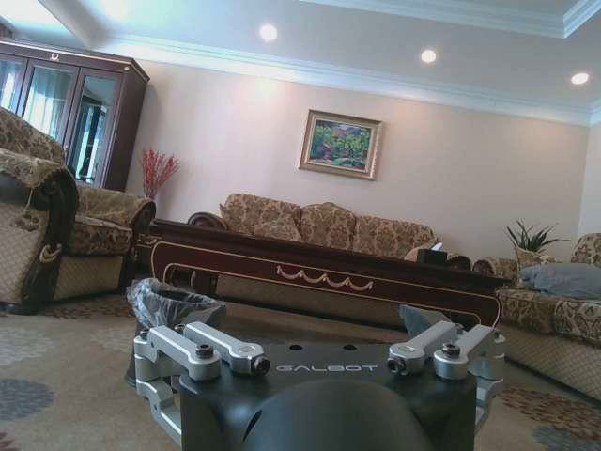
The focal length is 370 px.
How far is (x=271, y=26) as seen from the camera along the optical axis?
3.460 meters

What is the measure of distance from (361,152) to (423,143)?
0.671 m

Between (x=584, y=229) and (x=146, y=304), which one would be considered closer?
(x=146, y=304)

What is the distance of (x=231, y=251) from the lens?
1.756 m

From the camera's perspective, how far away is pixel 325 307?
9.401ft

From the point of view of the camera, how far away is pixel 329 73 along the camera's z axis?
3.976m

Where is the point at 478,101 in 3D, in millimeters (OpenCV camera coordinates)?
(1960, -1368, 3928)

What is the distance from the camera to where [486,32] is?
303.8 centimetres

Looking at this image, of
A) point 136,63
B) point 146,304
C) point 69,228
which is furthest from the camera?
point 136,63

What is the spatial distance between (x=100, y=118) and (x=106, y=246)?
2.219m

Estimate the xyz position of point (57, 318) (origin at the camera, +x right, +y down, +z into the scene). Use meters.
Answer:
(-1.050, 0.401, 1.605)

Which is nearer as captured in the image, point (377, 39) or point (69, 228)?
point (69, 228)

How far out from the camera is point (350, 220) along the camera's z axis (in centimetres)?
360.4

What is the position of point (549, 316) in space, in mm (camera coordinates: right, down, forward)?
(1320, 459, 1896)

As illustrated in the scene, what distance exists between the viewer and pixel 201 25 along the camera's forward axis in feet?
11.909

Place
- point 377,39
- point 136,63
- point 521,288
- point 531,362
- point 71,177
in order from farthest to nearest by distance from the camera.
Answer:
point 136,63, point 377,39, point 521,288, point 531,362, point 71,177

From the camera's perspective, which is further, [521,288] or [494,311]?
[521,288]

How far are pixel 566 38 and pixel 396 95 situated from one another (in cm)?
149.2

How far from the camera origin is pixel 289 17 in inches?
129.45

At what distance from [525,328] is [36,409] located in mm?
2312

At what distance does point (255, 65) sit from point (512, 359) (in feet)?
11.796

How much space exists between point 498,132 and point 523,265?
2.020 m

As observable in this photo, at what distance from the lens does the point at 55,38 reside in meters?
3.982
